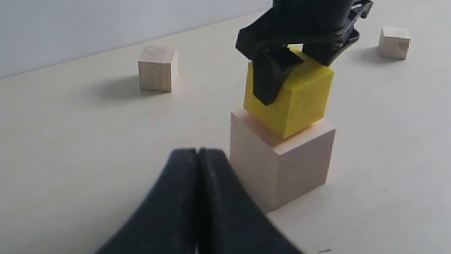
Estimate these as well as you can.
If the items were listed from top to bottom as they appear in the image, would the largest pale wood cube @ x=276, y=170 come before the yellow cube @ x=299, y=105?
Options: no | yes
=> no
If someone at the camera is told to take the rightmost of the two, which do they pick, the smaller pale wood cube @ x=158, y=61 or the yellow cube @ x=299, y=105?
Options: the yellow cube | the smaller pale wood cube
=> the yellow cube
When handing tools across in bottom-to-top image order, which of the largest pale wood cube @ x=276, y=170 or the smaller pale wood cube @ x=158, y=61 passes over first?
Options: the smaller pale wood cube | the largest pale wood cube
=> the largest pale wood cube
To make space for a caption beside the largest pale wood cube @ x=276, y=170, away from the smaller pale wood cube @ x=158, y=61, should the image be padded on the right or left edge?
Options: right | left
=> right
